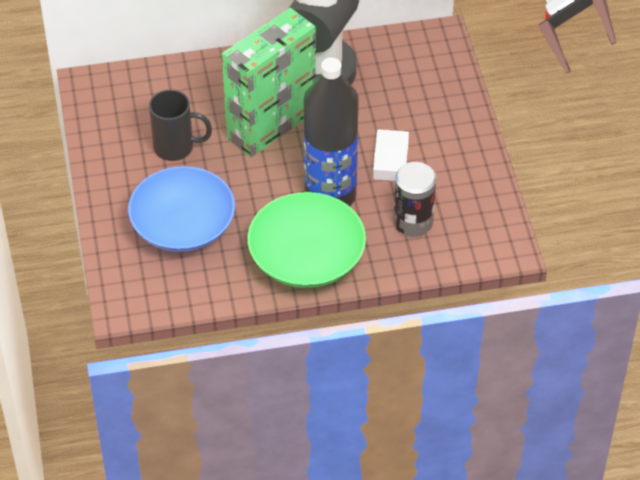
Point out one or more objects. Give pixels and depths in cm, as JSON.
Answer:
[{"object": "bowl", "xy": [181, 208], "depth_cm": 321.3}]

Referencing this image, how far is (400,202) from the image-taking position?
3121mm

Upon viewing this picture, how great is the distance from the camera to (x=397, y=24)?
348.9cm

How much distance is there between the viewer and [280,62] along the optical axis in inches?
125.06

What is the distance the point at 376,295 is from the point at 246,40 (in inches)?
18.65

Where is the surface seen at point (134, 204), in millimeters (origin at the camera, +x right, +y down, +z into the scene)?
(-307, -59, 3178)

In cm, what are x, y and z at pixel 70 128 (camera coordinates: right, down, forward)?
(-43.3, -19.3, 333.1)

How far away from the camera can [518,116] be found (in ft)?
14.516

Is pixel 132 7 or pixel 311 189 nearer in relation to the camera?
pixel 311 189

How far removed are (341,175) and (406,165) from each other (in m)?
0.109

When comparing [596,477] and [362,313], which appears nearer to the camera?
[596,477]

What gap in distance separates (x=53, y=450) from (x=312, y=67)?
1071 mm

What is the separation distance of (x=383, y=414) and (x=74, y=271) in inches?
60.54

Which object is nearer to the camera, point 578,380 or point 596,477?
point 578,380

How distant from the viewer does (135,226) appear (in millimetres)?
3134

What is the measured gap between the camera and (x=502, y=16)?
4627 millimetres

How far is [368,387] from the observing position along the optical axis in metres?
2.687

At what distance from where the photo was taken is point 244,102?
3189 mm
